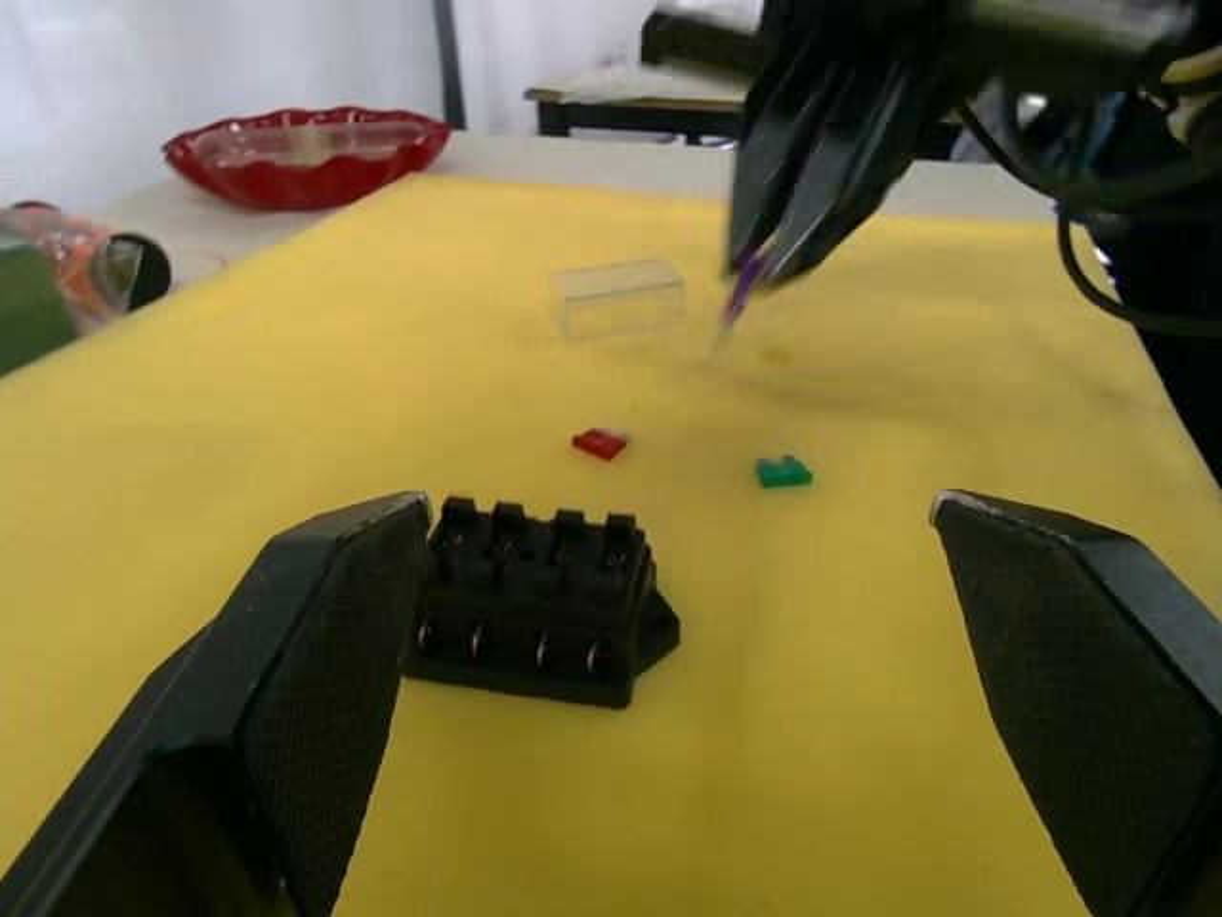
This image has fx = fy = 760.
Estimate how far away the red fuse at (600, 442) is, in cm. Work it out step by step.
True size: about 2.0 cm
Endpoints: (574, 436), (624, 449)
Apparent size = sqrt((624 - 574)^2 + (449 - 436)^2) = 52 px
Depth = focal length * true size / apparent size = 760 * 2.0 / 52 = 29.2 cm
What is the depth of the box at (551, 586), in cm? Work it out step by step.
True size: about 4.9 cm
Endpoints: (535, 695), (563, 510)
Apparent size = sqrt((563 - 535)^2 + (695 - 510)^2) = 187 px
Depth = focal length * true size / apparent size = 760 * 4.9 / 187 = 19.9 cm
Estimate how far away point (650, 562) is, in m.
0.217
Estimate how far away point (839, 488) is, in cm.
26.7
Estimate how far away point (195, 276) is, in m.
0.499
